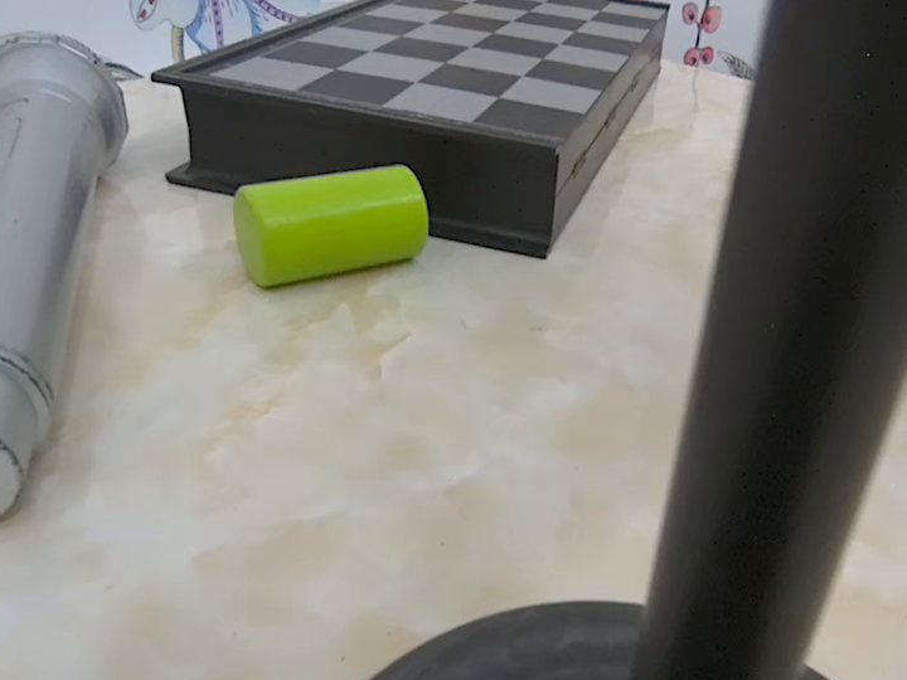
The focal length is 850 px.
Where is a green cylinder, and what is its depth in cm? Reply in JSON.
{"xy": [324, 224], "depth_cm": 26.7}
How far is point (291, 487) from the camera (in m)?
0.200
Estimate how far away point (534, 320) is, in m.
0.275
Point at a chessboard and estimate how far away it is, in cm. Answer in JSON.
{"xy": [484, 83], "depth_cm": 35.2}
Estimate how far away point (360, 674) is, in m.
0.158
